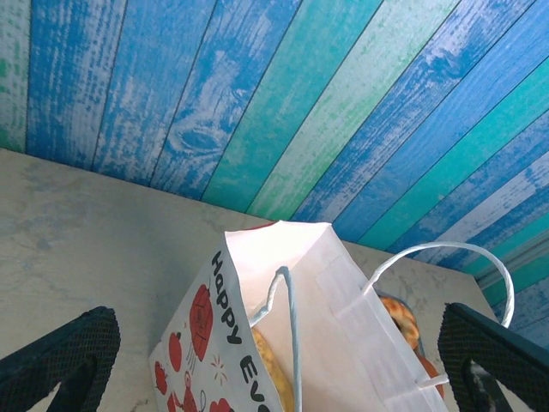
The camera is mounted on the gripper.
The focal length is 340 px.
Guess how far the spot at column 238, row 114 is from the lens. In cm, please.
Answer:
Roughly 52.4 centimetres.
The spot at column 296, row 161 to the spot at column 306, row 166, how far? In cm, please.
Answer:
Roughly 2.3 centimetres.
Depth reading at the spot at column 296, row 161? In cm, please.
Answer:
Roughly 60.5 centimetres.
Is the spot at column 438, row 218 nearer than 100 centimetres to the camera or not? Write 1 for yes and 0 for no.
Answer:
1
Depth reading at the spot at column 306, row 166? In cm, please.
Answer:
Roughly 61.4 centimetres.
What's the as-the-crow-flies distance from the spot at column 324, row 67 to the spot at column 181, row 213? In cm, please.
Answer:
Roughly 33.0 centimetres.
